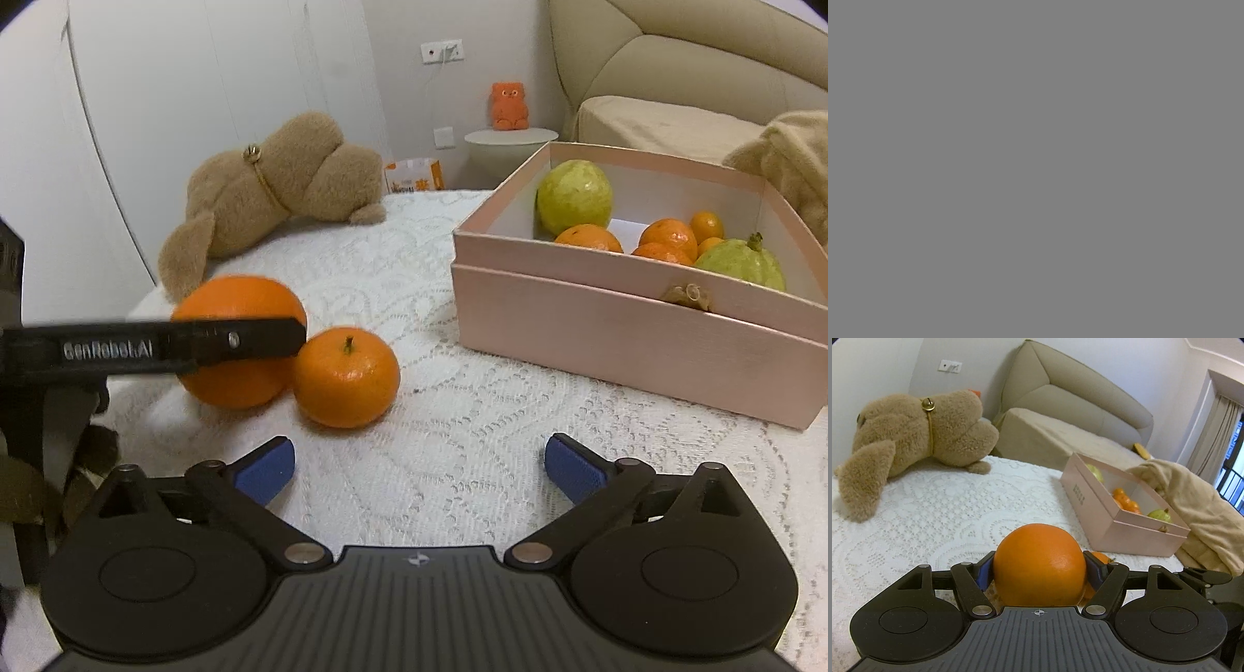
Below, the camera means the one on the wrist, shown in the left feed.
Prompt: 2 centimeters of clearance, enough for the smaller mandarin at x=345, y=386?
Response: No

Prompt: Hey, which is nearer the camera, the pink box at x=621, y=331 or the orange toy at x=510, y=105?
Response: The pink box

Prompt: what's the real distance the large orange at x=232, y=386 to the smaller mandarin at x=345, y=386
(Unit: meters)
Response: 0.061 meters

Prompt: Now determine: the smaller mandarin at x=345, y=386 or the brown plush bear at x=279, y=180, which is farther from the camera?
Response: The brown plush bear

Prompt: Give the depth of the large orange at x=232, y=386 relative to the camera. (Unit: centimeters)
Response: 17.6 centimeters

